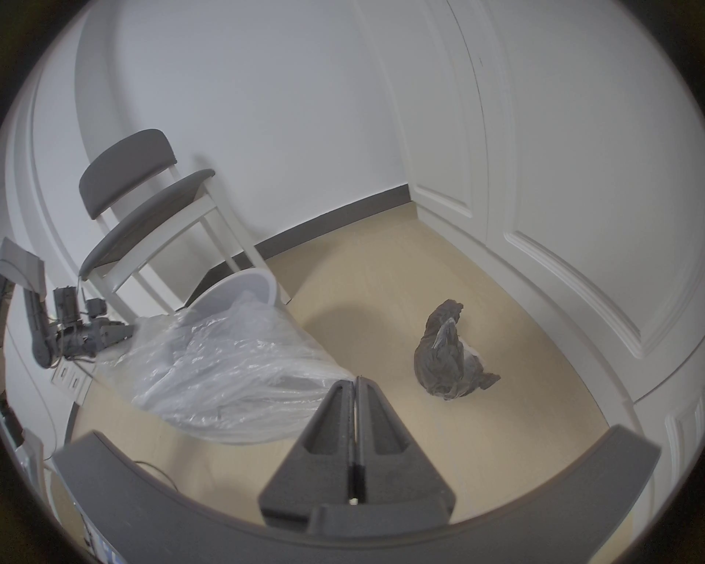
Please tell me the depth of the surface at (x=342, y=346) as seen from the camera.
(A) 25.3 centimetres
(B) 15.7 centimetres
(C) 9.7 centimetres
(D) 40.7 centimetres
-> (D) 40.7 centimetres
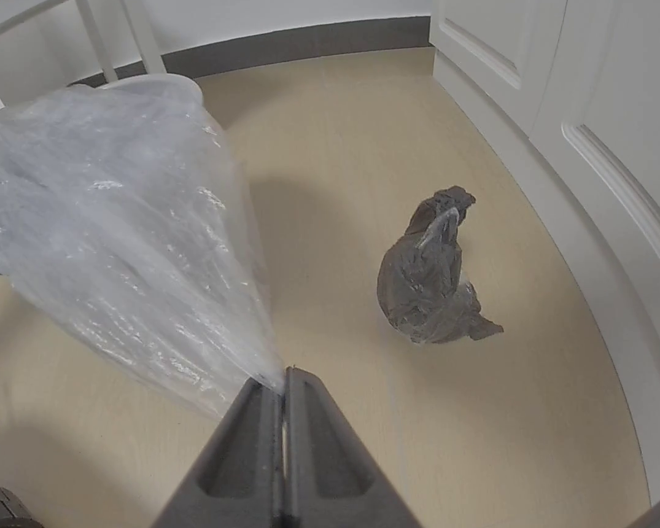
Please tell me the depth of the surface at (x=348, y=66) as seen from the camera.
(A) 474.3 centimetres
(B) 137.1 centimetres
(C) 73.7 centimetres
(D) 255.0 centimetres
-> (C) 73.7 centimetres
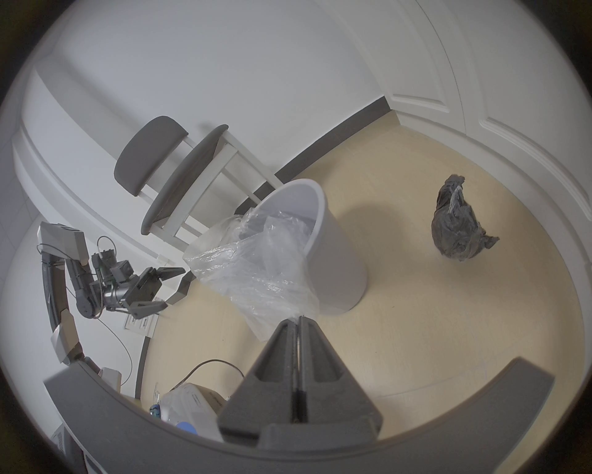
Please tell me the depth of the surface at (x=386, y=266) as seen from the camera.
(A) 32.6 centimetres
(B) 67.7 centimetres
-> (A) 32.6 centimetres
